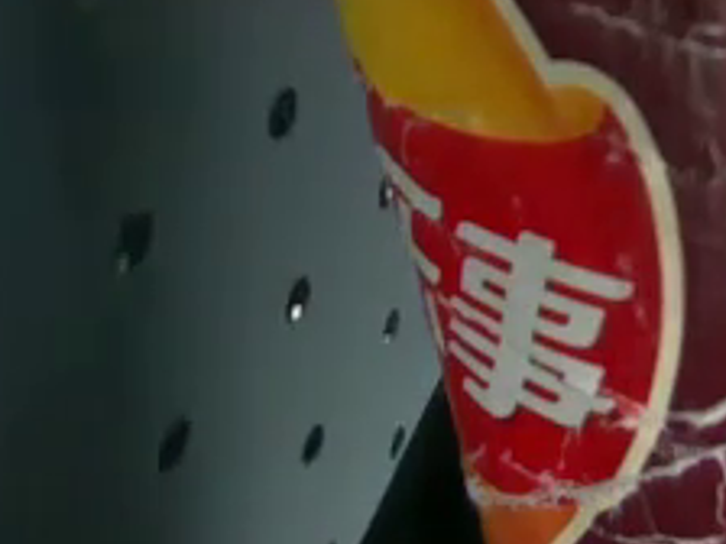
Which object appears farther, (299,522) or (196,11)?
(299,522)

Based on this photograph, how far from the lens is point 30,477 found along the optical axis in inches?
4.09

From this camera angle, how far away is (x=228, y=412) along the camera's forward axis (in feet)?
0.433

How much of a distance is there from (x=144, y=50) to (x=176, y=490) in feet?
0.163

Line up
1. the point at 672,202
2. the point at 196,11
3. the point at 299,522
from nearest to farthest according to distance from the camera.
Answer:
the point at 672,202 → the point at 196,11 → the point at 299,522

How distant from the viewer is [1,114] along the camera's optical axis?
9.0cm

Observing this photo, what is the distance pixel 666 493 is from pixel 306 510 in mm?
104

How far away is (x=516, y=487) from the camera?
0.065m

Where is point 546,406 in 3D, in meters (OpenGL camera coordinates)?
(0.010, -0.008, -0.060)

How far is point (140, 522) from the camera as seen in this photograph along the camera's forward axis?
12.2cm

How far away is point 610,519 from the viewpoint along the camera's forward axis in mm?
62

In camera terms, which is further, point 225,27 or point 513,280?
point 225,27

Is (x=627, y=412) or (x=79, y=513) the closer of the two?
(x=627, y=412)

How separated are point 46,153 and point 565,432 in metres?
0.053

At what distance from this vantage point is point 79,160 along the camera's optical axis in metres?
0.099

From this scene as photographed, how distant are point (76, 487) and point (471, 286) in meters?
0.063

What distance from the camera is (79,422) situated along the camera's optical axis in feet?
0.355

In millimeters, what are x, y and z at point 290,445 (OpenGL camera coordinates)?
(-9, -23, -148)

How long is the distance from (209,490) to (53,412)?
3.2 centimetres

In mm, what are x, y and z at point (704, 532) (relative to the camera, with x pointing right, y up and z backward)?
(20, -15, -60)

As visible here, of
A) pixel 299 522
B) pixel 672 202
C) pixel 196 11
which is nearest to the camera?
pixel 672 202

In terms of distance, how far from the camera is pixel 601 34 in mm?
48
